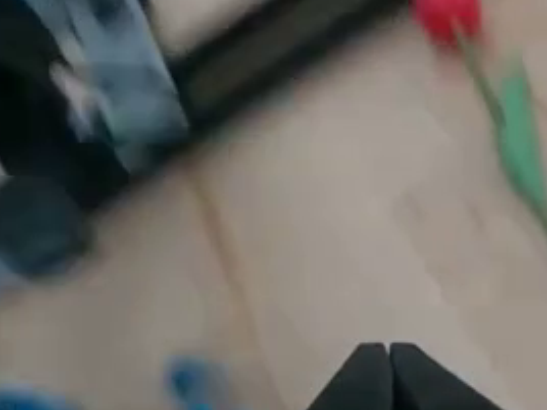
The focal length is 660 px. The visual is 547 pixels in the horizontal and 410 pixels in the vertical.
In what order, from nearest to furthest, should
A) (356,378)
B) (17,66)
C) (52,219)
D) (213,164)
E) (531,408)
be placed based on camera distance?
(356,378) < (52,219) < (531,408) < (17,66) < (213,164)

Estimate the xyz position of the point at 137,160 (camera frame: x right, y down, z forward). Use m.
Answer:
(-0.080, -0.026, 0.408)

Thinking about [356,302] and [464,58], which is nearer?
[356,302]

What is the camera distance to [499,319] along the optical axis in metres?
0.27

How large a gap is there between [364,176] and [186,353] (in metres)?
0.13

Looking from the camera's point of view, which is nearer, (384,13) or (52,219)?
(52,219)

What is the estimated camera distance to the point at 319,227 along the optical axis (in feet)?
1.12

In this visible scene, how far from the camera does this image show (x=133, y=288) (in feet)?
1.25

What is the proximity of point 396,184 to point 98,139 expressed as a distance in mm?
185

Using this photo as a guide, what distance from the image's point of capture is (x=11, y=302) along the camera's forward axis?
42.2 centimetres

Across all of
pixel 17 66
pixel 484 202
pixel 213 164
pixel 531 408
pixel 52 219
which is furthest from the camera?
pixel 213 164

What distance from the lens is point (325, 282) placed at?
0.32 meters

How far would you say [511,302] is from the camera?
0.903 ft

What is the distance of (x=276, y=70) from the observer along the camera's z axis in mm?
397

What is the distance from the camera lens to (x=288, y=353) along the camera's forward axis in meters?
0.31

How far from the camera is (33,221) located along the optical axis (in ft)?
0.66

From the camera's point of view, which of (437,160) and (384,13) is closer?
(437,160)

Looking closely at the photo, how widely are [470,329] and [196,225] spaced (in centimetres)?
17.1

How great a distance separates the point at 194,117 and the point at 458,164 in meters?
0.16

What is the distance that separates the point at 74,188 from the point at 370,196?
182 millimetres

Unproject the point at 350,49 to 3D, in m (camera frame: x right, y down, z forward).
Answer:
(0.046, -0.091, 0.395)

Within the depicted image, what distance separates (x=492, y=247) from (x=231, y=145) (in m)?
0.17

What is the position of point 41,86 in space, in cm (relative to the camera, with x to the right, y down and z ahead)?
(-12.3, -6.3, 37.1)
